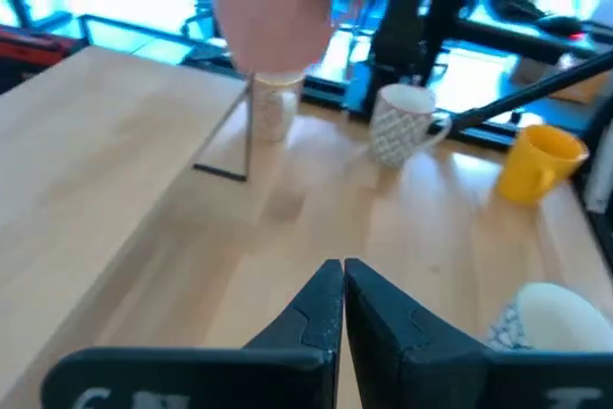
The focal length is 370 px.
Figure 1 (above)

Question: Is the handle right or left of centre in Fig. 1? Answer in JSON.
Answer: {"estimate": "right"}

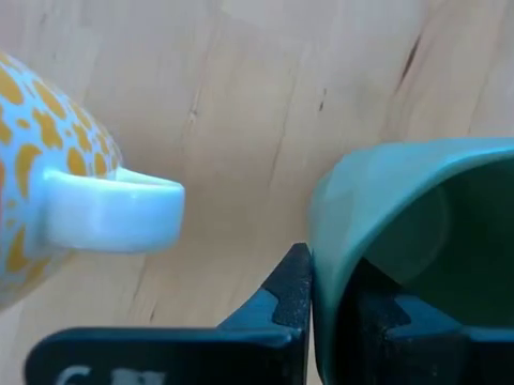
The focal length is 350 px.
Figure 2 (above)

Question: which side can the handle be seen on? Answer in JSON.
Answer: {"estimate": "left"}

